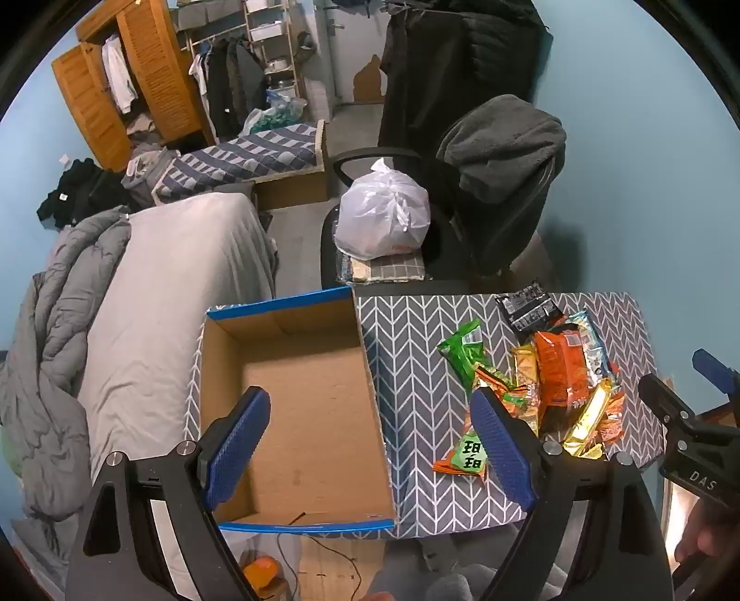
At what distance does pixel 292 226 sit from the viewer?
5.134 ft

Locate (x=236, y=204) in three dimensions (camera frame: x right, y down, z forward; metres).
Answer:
(-0.575, -0.465, 1.075)

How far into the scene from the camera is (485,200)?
1.901 feet

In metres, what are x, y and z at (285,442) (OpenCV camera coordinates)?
(-0.128, 0.201, 0.388)

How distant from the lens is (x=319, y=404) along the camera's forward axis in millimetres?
415

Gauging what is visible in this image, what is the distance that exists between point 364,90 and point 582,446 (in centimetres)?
313.0

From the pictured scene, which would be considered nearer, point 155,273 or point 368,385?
point 368,385

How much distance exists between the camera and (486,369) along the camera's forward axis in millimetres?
366

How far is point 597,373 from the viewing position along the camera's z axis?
350 millimetres

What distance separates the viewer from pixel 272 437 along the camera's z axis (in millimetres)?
392

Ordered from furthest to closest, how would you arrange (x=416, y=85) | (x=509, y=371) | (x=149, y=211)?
(x=149, y=211), (x=416, y=85), (x=509, y=371)

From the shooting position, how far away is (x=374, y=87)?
7.241 feet

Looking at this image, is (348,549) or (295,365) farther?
(348,549)

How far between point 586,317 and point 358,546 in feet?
3.527

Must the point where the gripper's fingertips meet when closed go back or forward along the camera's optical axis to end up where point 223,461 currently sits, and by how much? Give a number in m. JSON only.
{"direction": "back", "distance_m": 0.058}

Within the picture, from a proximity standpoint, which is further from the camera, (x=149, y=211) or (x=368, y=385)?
(x=149, y=211)

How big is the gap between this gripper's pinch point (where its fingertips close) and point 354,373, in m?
0.311

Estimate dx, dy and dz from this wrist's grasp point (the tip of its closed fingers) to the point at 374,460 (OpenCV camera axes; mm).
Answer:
(9, 182, 242)

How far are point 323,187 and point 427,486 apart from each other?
159.0cm

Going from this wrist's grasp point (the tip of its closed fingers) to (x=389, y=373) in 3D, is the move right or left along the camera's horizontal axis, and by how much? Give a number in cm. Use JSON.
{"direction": "right", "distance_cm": 3.2}

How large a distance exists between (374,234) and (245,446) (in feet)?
2.148

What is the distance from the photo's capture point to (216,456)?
0.232 feet

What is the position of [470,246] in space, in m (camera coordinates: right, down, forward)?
(0.278, -0.176, 0.725)

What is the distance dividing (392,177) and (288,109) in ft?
4.584

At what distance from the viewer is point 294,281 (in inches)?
54.62

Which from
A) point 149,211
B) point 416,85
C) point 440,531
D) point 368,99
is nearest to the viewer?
point 440,531

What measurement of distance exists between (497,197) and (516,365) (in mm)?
363
